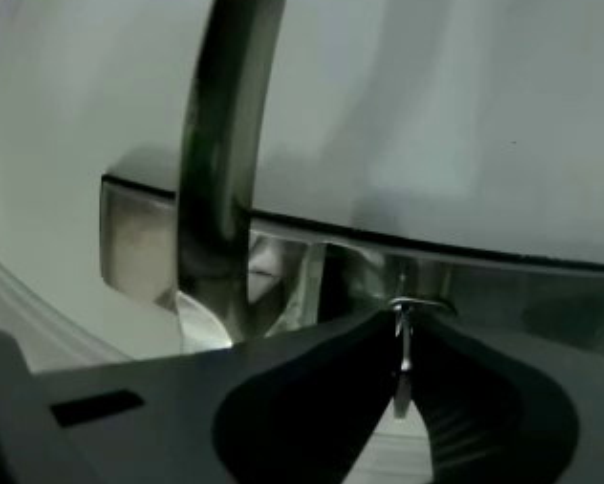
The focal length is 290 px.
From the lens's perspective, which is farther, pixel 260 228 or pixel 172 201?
pixel 172 201

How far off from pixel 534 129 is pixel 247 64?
0.129 metres

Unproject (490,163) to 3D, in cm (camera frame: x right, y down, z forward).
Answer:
(8.7, -3.5, 11.1)

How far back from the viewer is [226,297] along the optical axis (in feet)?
0.321

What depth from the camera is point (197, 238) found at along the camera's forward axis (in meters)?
0.089

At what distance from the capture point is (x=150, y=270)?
0.603 ft

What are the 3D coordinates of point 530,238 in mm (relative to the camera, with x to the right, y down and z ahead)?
(109, 3, 112)

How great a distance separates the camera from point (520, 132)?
0.335 feet

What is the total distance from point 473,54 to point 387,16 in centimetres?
4.8

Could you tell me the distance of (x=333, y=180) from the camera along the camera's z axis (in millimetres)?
138

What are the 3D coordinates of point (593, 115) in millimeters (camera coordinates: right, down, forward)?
(142, -59, 84)

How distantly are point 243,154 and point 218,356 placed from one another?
56 mm

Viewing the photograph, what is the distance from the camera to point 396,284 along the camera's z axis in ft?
0.435

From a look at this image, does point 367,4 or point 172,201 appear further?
point 172,201

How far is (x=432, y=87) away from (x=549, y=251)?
104 mm

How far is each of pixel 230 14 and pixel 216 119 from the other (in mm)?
31

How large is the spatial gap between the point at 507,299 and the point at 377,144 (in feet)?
0.332

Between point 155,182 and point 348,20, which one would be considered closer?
point 348,20

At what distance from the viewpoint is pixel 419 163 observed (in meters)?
0.123

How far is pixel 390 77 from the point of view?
4.63 inches

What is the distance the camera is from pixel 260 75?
0.084 meters
